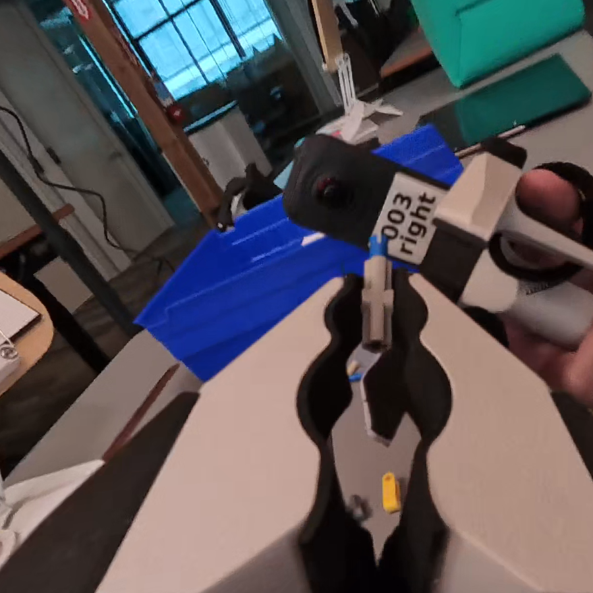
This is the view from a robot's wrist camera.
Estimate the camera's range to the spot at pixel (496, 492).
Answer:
about 7.1 centimeters
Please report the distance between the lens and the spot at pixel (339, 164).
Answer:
about 26.4 centimeters
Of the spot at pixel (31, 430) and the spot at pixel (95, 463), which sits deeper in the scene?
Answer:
the spot at pixel (31, 430)
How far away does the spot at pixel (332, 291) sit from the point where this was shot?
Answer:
about 12.3 centimeters
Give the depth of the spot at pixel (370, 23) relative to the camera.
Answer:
about 419.6 centimeters
